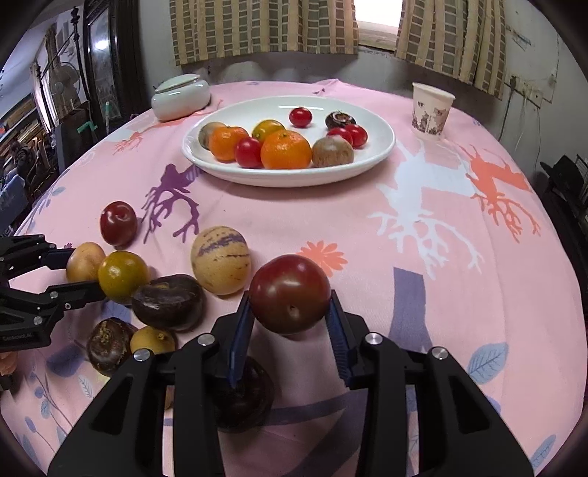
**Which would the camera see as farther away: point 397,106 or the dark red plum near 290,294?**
Point 397,106 is farther.

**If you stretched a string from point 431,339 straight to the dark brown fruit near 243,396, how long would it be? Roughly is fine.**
About 110 millimeters, straight-line.

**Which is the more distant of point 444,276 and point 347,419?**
That would be point 444,276.

